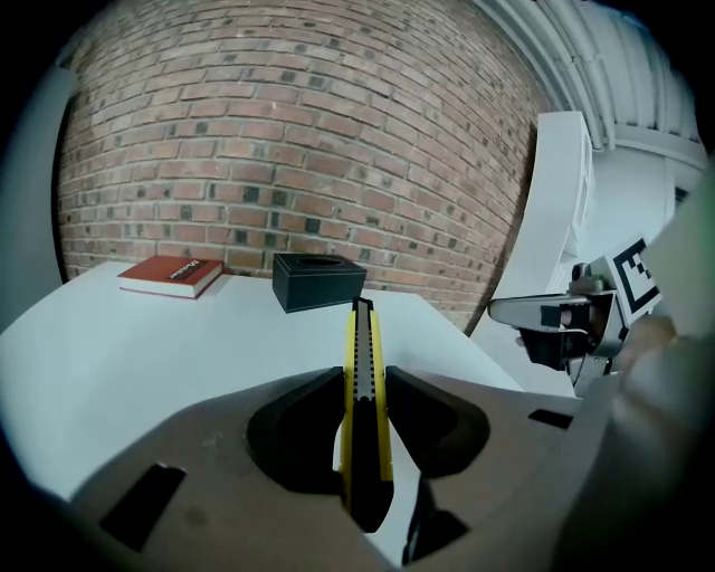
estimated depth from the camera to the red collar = Not found
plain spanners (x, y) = No plain spanners in this image
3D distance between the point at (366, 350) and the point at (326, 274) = 0.257 m
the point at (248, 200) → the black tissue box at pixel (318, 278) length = 0.291 m
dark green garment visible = No
